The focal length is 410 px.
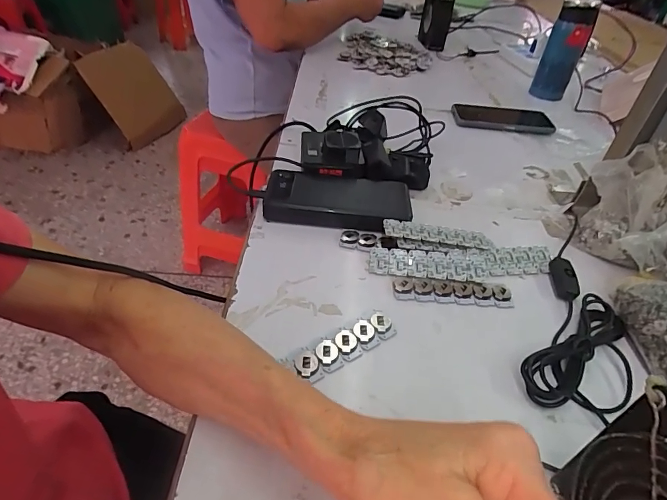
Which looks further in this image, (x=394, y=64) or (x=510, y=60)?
(x=510, y=60)

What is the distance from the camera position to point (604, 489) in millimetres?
206

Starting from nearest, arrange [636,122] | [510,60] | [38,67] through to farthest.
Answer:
[636,122]
[510,60]
[38,67]

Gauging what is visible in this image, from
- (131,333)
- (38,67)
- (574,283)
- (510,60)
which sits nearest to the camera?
(131,333)

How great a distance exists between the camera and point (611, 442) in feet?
0.662

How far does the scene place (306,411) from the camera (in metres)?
0.195

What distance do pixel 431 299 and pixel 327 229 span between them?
131mm

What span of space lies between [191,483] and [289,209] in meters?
0.258

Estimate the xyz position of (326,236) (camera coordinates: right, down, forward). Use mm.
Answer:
(-8, -14, 425)

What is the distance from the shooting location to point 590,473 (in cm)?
21.7

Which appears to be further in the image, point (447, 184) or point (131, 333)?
point (447, 184)

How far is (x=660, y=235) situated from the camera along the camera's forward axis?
0.377 metres

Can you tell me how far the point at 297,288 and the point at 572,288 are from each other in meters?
0.249

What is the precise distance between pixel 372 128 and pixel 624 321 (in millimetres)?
362

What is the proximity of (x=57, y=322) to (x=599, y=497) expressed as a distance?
335mm

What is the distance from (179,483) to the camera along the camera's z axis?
238 millimetres

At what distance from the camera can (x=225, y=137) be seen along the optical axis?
112.2 cm

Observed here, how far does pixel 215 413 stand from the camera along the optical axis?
0.790 ft

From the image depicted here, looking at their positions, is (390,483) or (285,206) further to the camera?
(285,206)

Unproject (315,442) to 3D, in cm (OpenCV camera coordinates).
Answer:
(-0.8, 8.6, 18.3)

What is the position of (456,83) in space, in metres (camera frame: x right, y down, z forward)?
(0.275, -0.373, 0.923)

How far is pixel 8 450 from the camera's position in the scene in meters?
0.259

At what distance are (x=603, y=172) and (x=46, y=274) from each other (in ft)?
1.612
